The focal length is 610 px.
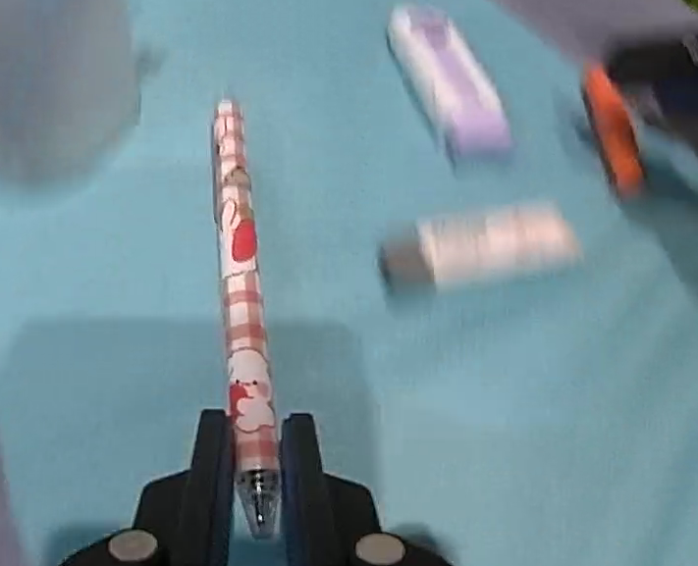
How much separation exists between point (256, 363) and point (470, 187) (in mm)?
96

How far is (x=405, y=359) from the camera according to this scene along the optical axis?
5.94 inches

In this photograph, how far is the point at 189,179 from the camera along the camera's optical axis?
0.586ft

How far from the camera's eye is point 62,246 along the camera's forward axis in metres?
0.160

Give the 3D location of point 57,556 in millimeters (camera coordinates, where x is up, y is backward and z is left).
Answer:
(-61, -111, 62)

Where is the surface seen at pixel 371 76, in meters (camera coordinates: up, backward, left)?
(0.077, -0.217, -0.010)

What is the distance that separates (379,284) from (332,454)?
0.162 feet

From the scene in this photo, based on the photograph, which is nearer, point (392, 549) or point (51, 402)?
point (392, 549)

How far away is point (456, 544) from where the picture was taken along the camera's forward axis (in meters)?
0.125

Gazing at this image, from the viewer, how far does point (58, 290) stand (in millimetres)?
151

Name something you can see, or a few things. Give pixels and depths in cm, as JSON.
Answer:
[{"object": "pink checked pen", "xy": [240, 267], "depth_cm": 14.6}, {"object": "teal cloth", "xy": [457, 442], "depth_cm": 13.9}, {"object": "frosted pen cup", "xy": [40, 30], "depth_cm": 13.2}]

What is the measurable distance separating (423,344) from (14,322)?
0.358ft

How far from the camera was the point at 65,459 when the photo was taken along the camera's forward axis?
0.408 ft

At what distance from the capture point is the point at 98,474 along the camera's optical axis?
12.4 cm

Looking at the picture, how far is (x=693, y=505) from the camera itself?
13.4 cm

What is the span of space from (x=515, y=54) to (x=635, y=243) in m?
0.102

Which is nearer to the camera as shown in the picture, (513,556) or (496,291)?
(513,556)
